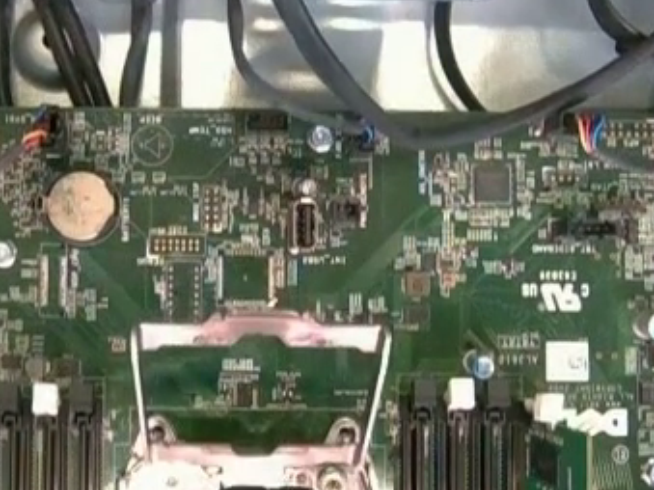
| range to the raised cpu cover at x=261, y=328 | 8.6 inches |
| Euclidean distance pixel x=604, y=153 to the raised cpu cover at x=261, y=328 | 4.3 inches |
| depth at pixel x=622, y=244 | 9.6 inches |
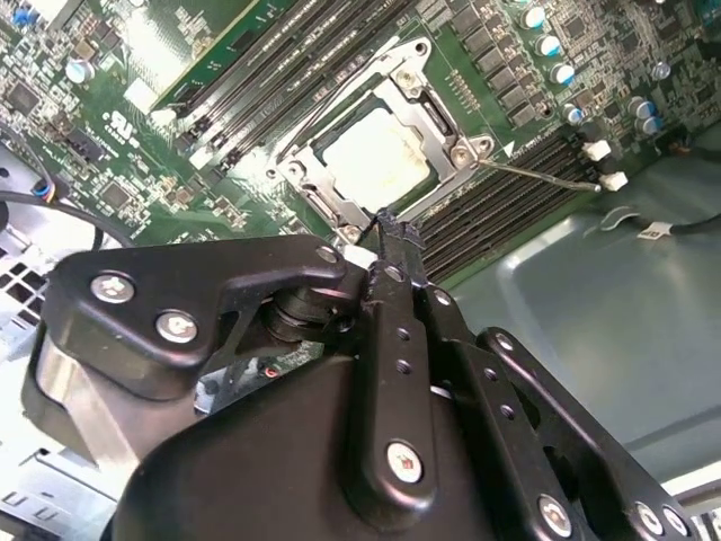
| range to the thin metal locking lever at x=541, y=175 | 9.0 inches |
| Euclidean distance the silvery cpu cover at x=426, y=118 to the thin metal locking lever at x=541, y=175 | 2.7 inches |
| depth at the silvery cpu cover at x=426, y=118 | 8.3 inches |
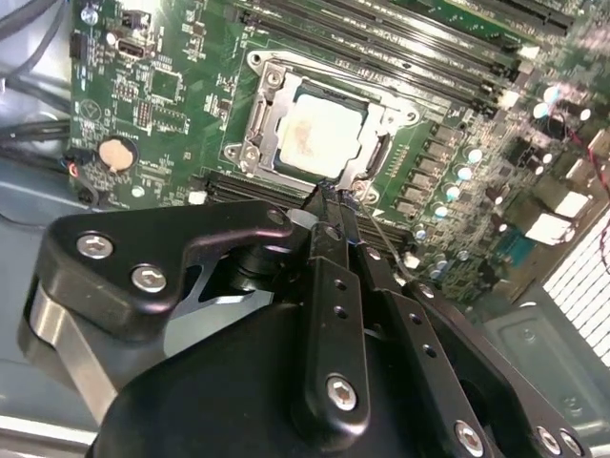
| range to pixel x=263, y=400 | 2.5 inches |
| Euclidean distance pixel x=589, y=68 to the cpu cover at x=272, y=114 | 7.0 inches |
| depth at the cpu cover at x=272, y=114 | 8.4 inches |
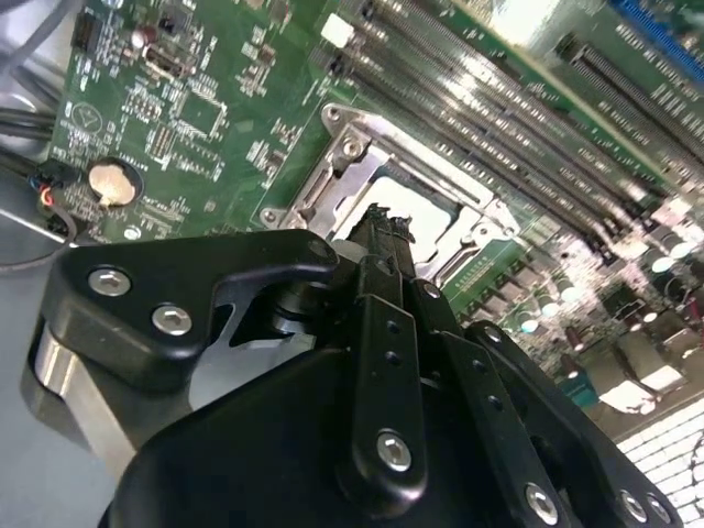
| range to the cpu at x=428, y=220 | 7.5 inches |
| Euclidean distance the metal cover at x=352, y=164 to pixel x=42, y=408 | 5.2 inches |
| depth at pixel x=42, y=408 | 3.0 inches |
